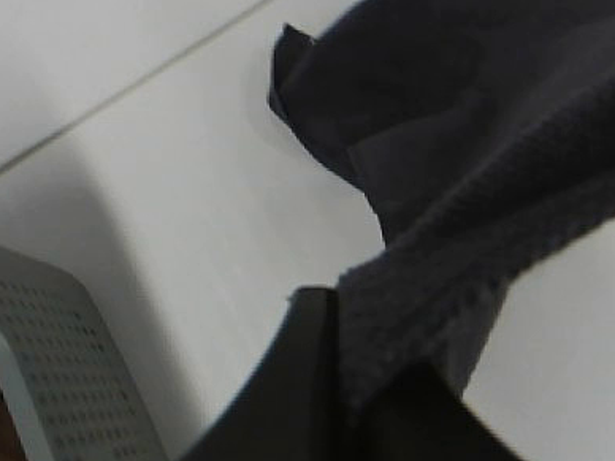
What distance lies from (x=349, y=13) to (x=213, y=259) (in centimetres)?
17.8

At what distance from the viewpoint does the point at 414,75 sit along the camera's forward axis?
0.470 metres

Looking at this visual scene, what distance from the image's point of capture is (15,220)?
20.79 inches

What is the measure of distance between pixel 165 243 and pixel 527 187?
1.383ft

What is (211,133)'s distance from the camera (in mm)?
514

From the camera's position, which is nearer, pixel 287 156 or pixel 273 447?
pixel 273 447

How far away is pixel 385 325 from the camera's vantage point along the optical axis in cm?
10.2

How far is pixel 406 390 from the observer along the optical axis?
8.9 centimetres

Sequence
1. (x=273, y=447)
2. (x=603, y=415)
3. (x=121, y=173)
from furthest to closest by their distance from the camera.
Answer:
(x=121, y=173), (x=603, y=415), (x=273, y=447)

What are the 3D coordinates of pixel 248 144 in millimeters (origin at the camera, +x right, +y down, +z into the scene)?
(-39, -56, 507)

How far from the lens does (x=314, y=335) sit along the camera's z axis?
0.102 meters

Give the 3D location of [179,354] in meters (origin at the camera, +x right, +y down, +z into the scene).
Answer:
(-0.077, 0.074, 0.490)

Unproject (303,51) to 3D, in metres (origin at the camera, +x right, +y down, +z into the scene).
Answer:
(-0.003, -0.116, 0.498)

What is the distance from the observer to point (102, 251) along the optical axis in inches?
20.17

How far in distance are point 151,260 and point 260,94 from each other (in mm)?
128

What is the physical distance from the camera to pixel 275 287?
48.6 cm

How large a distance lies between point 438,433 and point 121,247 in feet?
1.476

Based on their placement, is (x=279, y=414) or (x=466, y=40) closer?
(x=279, y=414)

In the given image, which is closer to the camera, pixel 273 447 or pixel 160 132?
pixel 273 447

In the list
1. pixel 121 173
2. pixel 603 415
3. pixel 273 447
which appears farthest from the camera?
pixel 121 173

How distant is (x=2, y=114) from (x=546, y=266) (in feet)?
1.229

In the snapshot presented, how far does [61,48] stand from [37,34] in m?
0.023

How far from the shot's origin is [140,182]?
0.516m
